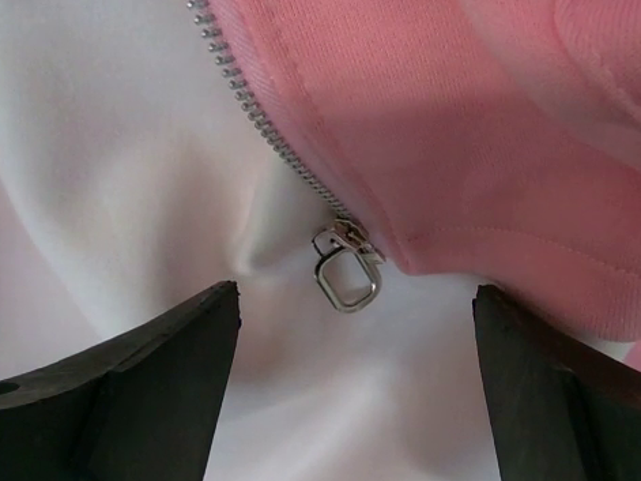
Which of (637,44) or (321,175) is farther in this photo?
(321,175)

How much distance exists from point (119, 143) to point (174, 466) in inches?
3.51

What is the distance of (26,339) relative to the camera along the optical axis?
0.614 feet

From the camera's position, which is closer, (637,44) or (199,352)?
(637,44)

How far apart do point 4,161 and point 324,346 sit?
0.353ft

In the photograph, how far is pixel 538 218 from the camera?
4.26 inches

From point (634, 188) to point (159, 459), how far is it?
99 mm

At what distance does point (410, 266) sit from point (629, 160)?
6.3 cm

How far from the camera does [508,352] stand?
109 millimetres

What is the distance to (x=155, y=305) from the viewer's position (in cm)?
16.5

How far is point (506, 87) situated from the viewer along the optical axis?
92 mm

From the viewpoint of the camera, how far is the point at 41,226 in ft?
0.54

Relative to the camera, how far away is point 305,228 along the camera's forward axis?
156 millimetres

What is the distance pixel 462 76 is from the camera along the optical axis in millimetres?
95

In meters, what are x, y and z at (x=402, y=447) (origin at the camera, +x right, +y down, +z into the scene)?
(0.029, 0.072, 0.185)

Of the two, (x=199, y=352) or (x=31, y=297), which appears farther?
(x=31, y=297)

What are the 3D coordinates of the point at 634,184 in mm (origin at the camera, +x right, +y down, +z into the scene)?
(57, -10, 90)

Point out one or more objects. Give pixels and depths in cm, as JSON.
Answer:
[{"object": "zipper slider", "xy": [347, 265], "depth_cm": 16.0}]
